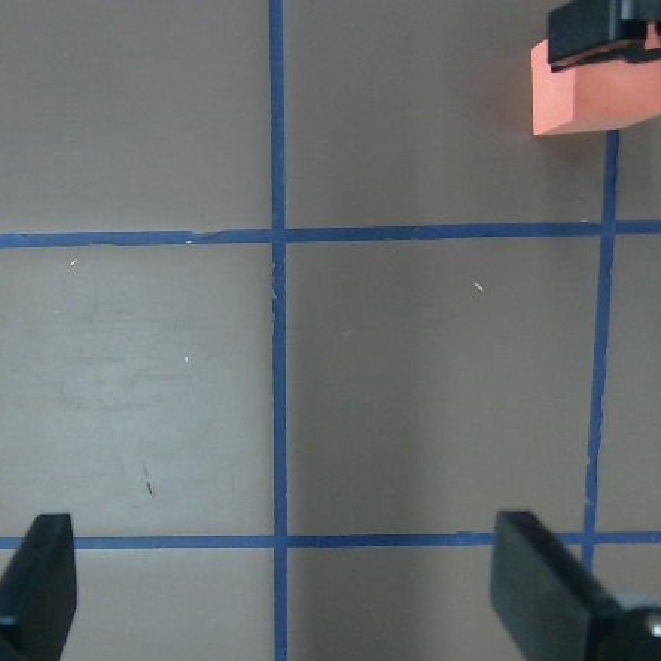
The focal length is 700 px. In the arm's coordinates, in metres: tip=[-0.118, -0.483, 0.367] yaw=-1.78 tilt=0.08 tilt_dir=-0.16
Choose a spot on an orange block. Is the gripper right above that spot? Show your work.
Orange block: at (605, 96)
Where the gripper would land: (261, 343)
Gap right in the picture ≈ 0.214 m
Gap up in the picture ≈ 0.161 m
Picture right, in the arm's axes = (cos(yaw), sin(yaw)) = (cos(-1.78), sin(-1.78)) = (-0.208, -0.978)
Picture up, in the arm's axes = (-sin(yaw), cos(yaw)) = (0.978, -0.208)
Move = gap right × picture right + gap up × picture up = 0.214 × (-0.208, -0.978) + 0.161 × (0.978, -0.208) = (0.113, -0.243) m
Target = tip + move = (-0.118, -0.483) + (0.113, -0.243) = (-0.005, -0.726) m
Length of the move = √(0.113² + (-0.243)²) = 0.268 m
Lined up (within 0.02 m)? 0.268 ≥ 0.02, so no
